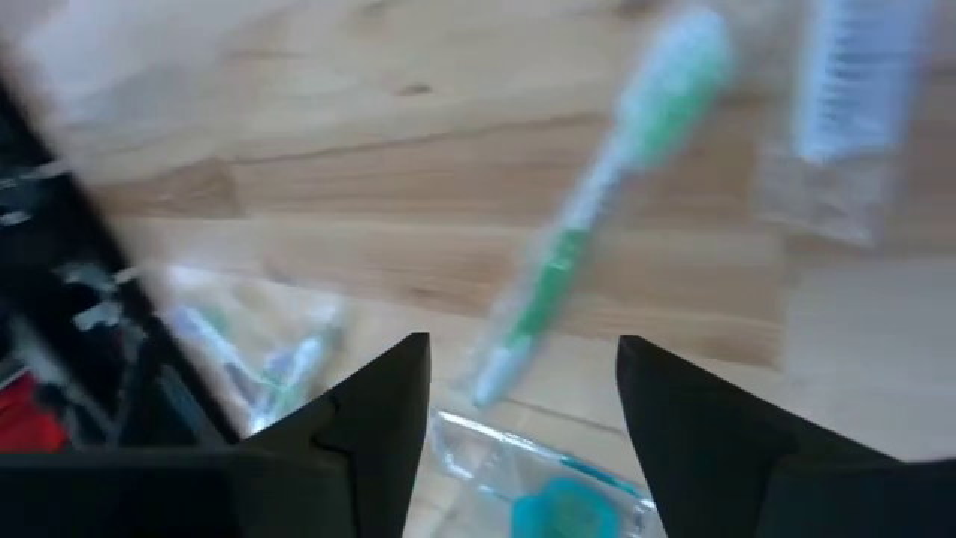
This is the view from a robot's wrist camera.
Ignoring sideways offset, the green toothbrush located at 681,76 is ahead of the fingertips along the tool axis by 2.2 cm.
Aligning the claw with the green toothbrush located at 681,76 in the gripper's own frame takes 3.6 cm to the right and 5.9 cm up.
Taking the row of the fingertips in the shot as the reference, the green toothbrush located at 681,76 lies above it.
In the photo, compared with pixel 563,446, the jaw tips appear higher.
